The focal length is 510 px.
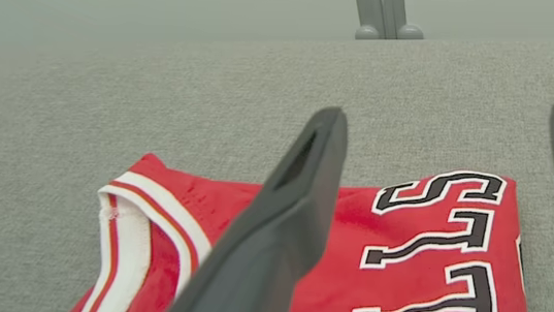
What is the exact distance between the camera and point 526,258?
24.3 cm

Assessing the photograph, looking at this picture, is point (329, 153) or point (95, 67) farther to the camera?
point (95, 67)

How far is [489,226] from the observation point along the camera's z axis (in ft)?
0.748

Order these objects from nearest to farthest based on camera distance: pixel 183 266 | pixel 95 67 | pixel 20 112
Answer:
pixel 183 266, pixel 20 112, pixel 95 67

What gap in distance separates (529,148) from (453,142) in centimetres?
4.9

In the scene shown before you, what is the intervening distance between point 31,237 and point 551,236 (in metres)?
0.295

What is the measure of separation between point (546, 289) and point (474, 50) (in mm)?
251

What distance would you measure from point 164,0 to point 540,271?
2.534 feet

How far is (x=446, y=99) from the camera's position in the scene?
0.360 meters

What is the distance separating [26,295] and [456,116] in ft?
0.869

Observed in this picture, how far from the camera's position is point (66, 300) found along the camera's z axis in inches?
12.11

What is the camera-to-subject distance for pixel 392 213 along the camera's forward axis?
0.248m

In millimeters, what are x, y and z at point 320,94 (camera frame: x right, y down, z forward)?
(32, -47, 400)

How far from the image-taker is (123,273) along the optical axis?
0.921 feet

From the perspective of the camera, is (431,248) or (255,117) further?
(255,117)

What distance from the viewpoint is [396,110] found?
36.2 centimetres

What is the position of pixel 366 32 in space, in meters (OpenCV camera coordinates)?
(0.136, -0.192, 0.787)

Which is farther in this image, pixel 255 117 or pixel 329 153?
pixel 255 117

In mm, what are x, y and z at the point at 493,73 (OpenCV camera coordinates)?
(169, -63, 378)

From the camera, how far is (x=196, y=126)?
0.400 metres

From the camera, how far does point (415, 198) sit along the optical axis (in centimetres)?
24.9

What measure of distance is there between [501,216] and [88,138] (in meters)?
0.303

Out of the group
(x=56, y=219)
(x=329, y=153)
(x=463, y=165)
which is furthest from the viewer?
(x=56, y=219)
